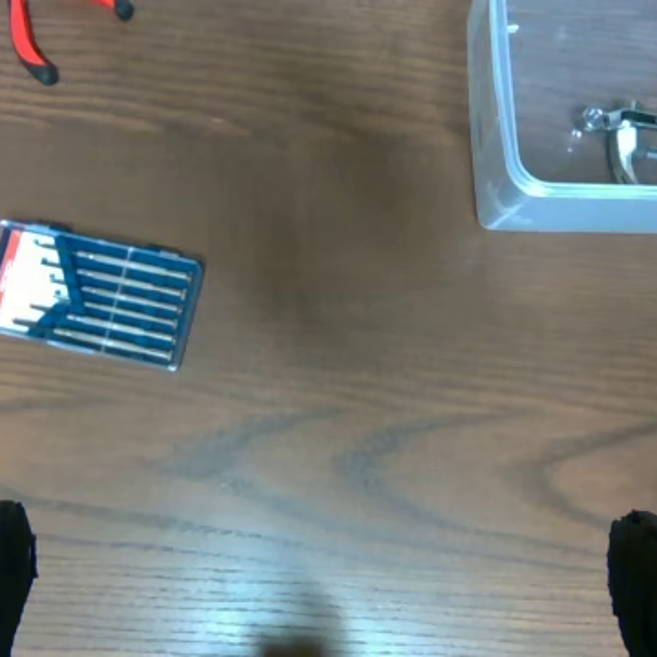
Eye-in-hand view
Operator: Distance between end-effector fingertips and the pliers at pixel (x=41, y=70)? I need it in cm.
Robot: 40.9 cm
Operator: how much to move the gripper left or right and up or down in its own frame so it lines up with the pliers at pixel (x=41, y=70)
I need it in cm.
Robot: 18.9 cm left / 5.5 cm up
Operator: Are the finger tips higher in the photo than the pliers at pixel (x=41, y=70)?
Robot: no
